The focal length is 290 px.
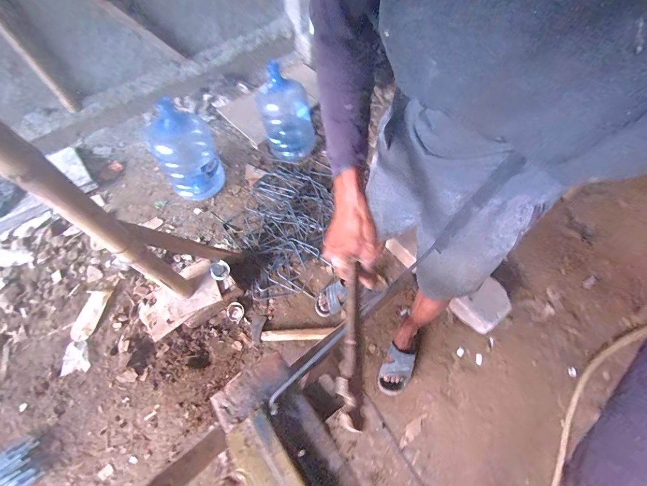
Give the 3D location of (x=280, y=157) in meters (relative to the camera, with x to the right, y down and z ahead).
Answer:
(-0.267, -0.526, 1.792)

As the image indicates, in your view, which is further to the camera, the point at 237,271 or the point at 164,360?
the point at 237,271

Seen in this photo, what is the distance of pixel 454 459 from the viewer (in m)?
1.07

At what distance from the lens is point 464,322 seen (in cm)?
125.7

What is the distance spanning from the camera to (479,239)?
0.58m

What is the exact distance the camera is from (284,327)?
1.27 meters

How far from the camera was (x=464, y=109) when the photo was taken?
31.7cm

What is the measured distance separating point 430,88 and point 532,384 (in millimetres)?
1457

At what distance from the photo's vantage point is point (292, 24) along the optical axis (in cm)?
219.1

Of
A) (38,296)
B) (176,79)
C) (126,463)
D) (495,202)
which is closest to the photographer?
(495,202)

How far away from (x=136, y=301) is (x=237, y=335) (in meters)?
0.51

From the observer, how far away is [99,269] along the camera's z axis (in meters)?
1.42

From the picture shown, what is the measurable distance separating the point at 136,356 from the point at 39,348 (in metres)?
0.45

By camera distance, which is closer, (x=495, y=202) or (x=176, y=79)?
(x=495, y=202)

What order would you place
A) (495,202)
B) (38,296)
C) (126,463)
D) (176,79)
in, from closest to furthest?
(495,202) < (126,463) < (38,296) < (176,79)

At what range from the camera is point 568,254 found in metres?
1.47

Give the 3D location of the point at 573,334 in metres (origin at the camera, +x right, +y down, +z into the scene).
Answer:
(1.161, 0.427, 1.350)

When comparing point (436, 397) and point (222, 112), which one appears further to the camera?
point (222, 112)

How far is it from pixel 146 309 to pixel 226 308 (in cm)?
32.1

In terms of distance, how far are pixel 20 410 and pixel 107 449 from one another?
41.6 centimetres

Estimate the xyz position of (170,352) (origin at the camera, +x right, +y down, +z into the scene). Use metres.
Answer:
(-0.628, 0.447, 1.192)

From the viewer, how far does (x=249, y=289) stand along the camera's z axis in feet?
4.43

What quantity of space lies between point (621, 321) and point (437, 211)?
4.713 feet
